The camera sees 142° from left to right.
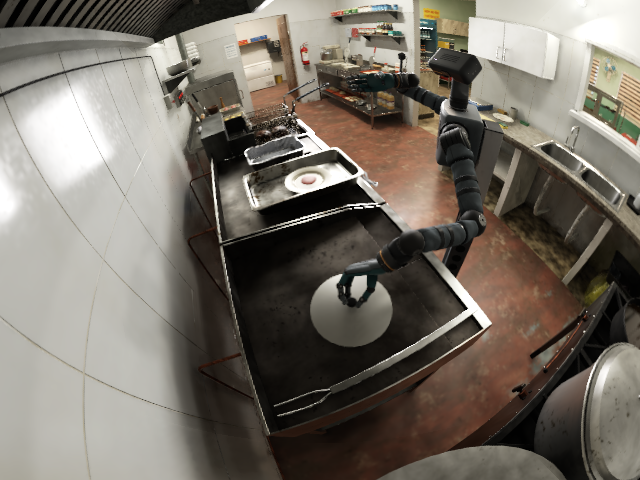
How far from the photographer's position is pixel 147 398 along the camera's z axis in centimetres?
48.2

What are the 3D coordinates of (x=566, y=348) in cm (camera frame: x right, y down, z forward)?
(97.5, 42.9, 62.3)

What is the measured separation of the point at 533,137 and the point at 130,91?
9.851ft

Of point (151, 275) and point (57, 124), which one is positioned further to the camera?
point (151, 275)

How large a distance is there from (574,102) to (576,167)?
599mm

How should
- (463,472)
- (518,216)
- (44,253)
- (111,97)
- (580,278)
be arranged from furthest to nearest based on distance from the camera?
1. (518,216)
2. (580,278)
3. (111,97)
4. (44,253)
5. (463,472)

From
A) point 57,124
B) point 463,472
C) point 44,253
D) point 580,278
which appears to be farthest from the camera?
point 580,278

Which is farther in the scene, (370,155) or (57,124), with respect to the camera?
(370,155)

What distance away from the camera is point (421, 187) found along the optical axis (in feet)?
8.635

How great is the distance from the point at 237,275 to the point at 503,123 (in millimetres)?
2443

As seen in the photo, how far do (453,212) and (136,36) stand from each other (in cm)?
290.5

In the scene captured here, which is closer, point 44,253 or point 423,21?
point 44,253

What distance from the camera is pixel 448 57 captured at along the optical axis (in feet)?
2.079

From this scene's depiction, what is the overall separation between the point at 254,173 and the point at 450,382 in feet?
5.486

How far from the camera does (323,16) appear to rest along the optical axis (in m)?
3.965

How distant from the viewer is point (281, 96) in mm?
5988

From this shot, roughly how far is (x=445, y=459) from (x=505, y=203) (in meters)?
2.495

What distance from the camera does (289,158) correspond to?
4.496 feet

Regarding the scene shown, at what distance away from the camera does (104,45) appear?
59.3cm

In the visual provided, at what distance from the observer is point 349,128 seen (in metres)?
3.905

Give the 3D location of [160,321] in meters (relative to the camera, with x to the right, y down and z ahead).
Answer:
(-0.556, 0.284, 0.753)

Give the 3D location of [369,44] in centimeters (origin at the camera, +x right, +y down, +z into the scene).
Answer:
(89.3, -352.8, 368.1)

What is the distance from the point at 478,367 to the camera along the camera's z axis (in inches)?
51.83
